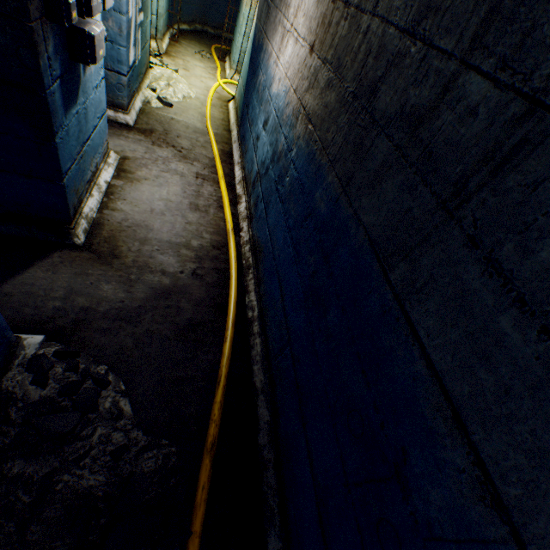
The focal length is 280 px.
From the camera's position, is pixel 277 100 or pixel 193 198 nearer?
pixel 277 100

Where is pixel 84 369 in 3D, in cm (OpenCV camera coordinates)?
(-128, 63, 185)

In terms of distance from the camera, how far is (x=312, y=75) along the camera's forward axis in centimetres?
219

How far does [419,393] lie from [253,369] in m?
1.58

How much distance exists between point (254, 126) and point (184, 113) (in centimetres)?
199

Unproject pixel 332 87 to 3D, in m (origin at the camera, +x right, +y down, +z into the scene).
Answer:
(0.38, -1.26, 1.85)

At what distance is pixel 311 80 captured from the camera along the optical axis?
219 centimetres

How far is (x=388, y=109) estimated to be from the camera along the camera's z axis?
1.30 metres

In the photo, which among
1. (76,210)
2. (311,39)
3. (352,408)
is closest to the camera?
(352,408)

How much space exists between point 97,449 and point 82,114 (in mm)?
2564

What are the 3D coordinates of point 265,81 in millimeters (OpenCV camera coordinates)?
(-130, -2552, 3621)

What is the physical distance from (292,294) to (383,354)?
37.5 inches

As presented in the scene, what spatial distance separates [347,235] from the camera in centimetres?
147

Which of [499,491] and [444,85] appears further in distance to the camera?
[444,85]

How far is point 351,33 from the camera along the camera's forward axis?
1.68 metres

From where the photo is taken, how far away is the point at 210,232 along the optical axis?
10.8 ft

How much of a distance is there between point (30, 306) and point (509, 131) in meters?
2.89

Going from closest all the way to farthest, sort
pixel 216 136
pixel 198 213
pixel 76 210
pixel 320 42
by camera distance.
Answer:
pixel 320 42
pixel 76 210
pixel 198 213
pixel 216 136

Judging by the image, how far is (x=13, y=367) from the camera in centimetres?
170

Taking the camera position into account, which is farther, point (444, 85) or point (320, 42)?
point (320, 42)

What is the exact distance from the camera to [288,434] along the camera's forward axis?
1.80 metres

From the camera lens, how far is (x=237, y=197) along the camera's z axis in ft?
12.7

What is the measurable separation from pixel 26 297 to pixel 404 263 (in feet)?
8.57
